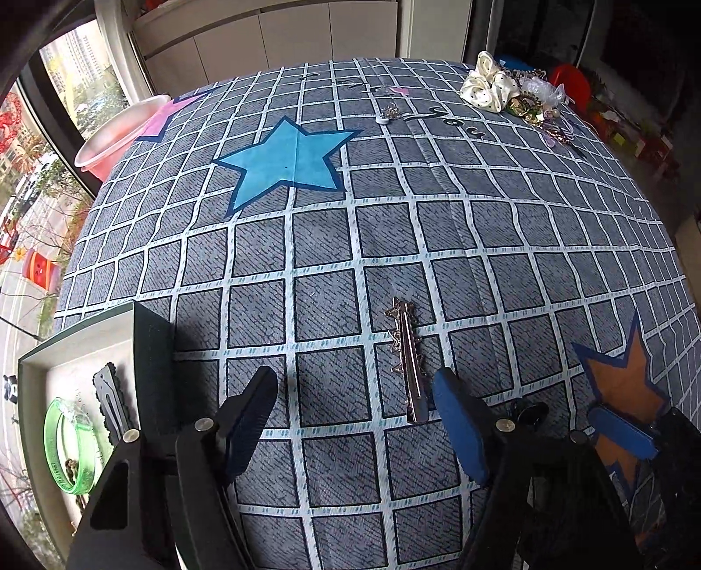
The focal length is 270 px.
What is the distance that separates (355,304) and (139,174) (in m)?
0.290

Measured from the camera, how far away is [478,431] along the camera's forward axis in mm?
69

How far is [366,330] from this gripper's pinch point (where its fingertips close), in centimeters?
2.1

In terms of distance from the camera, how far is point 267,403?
3.97 inches

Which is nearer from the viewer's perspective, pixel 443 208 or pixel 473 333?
pixel 473 333

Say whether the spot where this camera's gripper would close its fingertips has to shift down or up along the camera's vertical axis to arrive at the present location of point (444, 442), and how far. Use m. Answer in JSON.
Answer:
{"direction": "down", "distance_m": 0.034}

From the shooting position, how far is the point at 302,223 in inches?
6.41

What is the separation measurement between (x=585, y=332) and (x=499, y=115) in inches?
10.31

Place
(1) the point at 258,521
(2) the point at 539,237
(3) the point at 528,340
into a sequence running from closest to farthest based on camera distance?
(1) the point at 258,521
(3) the point at 528,340
(2) the point at 539,237

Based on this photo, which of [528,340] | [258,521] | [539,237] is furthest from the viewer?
[539,237]

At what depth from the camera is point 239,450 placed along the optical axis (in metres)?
0.071

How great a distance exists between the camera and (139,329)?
0.343 ft

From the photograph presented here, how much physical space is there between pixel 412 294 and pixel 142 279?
186mm

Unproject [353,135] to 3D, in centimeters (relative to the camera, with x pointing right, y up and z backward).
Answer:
(0.0, 14.2, -20.3)

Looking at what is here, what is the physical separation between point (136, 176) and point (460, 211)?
1.082 feet

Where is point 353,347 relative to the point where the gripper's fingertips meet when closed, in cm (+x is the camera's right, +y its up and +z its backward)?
(0.0, 1.1, -0.2)

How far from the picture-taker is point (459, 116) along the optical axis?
0.220 meters

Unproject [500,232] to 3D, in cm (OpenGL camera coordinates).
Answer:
(9.9, 4.6, -16.0)

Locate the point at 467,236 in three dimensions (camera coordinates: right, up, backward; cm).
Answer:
(7.2, 4.0, -15.7)

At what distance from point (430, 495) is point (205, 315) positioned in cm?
15.4

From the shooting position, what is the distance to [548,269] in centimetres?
14.8

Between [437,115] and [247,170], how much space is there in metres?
0.192

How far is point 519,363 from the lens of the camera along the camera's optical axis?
0.125 meters

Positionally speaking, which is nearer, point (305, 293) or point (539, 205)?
point (305, 293)

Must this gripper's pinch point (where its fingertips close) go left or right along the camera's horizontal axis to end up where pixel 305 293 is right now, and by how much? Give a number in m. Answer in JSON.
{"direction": "left", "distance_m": 0.026}

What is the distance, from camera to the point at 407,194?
0.558 feet
